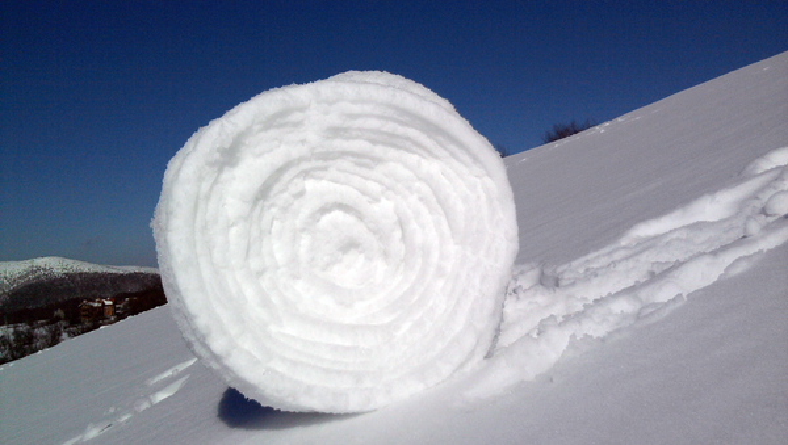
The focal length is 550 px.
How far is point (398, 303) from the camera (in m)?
1.118
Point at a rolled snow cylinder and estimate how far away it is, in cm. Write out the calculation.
Position in the image: (338, 243)
Opposite edges: (162, 269), (514, 217)
Span in pixels = sqrt((514 - 162)^2 + (269 - 217)^2) = 356 px
Real span ≈ 70.0 cm
Distance = focal length * real span / span in pixels = 550 * 70.0 / 356 = 108.1 cm
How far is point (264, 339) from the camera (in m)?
1.034
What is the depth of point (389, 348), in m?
1.080
